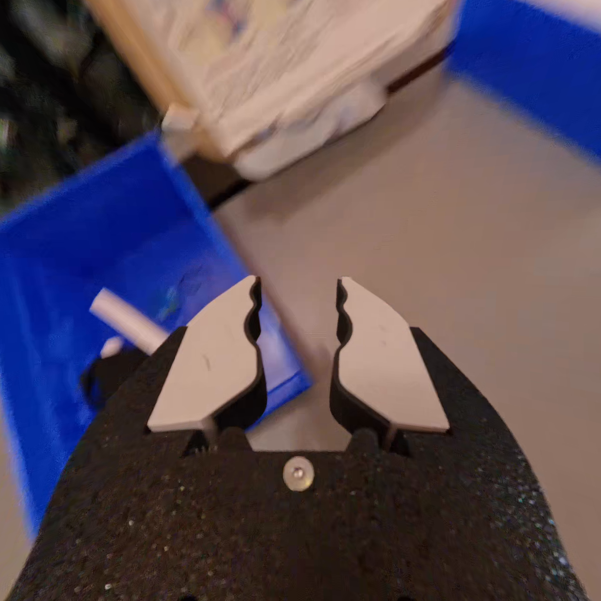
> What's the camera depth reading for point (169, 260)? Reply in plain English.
It's about 33.2 centimeters away.
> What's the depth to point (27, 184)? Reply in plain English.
141.9 centimeters.
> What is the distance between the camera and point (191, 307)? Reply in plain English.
Roughly 30.8 centimeters.
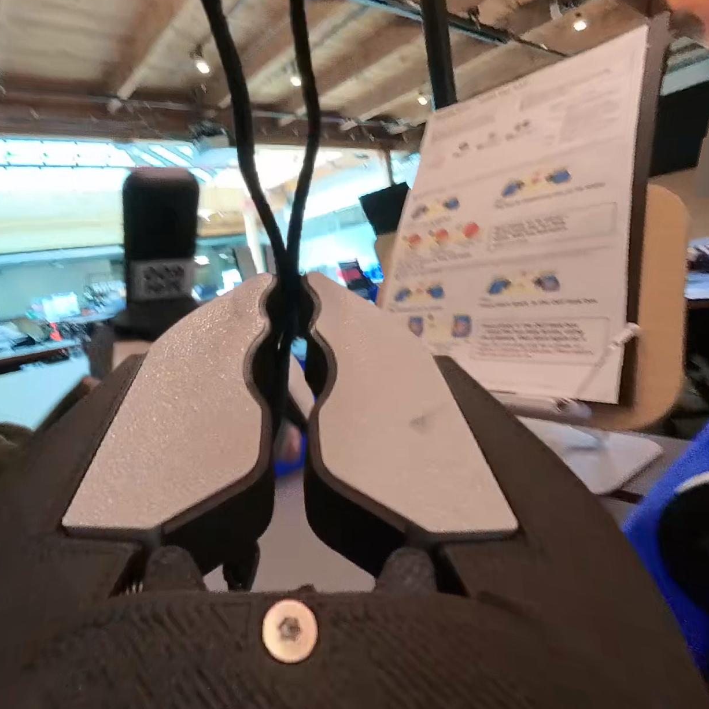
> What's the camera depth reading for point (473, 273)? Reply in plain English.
It's about 57.1 centimeters away.
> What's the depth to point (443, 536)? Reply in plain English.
6.9 centimeters.
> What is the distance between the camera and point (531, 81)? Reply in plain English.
Roughly 62.0 centimeters.
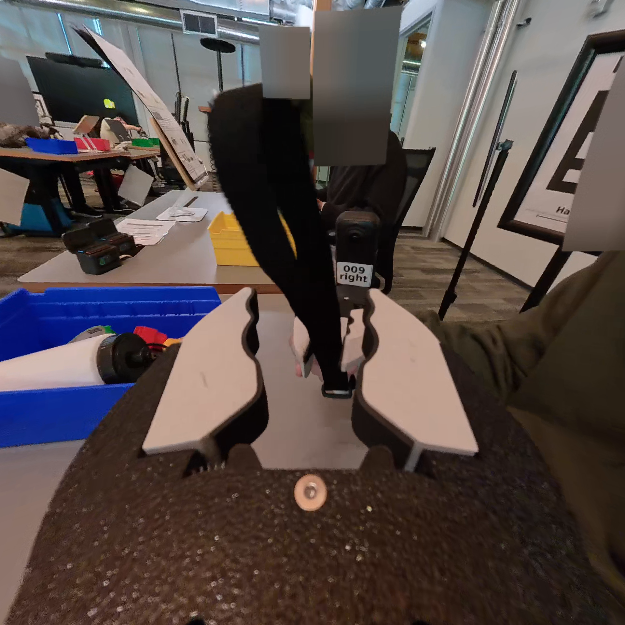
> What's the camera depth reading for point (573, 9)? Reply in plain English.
It's about 216.0 centimeters away.
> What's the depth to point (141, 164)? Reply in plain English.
408.4 centimeters.
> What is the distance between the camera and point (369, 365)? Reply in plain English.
Roughly 8.2 centimeters.
